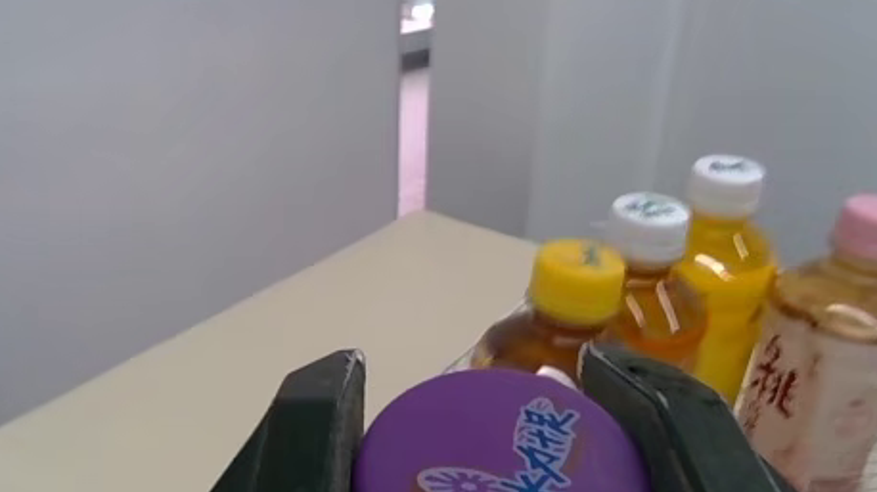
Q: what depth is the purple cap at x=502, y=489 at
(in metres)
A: It's 0.075 metres away.
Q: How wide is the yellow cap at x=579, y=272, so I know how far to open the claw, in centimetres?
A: About 3.2 centimetres.
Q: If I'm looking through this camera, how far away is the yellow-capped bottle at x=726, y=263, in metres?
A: Roughly 0.333 metres.
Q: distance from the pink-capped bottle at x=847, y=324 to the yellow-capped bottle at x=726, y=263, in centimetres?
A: Best guess: 6.1 centimetres.
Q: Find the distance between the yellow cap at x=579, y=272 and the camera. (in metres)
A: 0.252 metres from the camera.
